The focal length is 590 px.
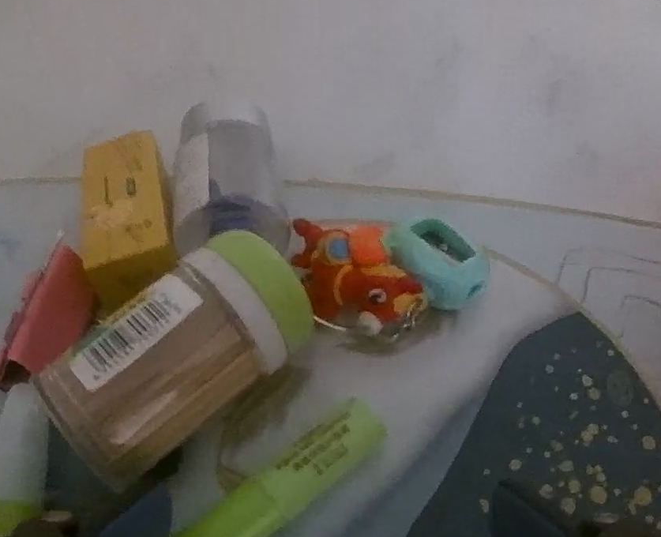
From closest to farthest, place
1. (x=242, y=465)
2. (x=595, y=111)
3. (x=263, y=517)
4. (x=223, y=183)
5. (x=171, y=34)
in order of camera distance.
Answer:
1. (x=263, y=517)
2. (x=242, y=465)
3. (x=223, y=183)
4. (x=595, y=111)
5. (x=171, y=34)

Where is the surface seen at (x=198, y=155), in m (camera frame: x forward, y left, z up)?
(0.198, 0.045, 0.040)

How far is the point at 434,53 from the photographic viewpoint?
1.008ft

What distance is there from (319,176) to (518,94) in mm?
121

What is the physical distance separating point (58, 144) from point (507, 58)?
243 millimetres

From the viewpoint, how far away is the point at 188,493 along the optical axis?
0.162 metres

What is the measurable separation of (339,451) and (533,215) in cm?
13.1

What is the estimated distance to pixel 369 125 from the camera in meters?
0.266

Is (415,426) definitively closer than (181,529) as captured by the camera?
No

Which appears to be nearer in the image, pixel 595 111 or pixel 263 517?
pixel 263 517

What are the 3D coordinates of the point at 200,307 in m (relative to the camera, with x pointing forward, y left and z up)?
(0.155, 0.035, -0.010)

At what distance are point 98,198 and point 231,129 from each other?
0.178 ft

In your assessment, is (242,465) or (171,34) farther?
(171,34)

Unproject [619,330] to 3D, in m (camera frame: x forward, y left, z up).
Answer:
(0.195, -0.106, -0.020)

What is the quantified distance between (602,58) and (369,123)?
165 mm

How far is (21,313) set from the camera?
19.4cm

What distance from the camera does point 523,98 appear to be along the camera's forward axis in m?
0.283

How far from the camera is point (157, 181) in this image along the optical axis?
202 mm

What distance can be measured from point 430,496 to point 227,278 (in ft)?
0.281

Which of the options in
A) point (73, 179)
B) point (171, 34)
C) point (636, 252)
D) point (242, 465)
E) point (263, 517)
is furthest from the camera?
point (171, 34)

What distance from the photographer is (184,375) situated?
15.1 centimetres

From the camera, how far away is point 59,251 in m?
0.194

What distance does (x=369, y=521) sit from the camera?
0.512ft
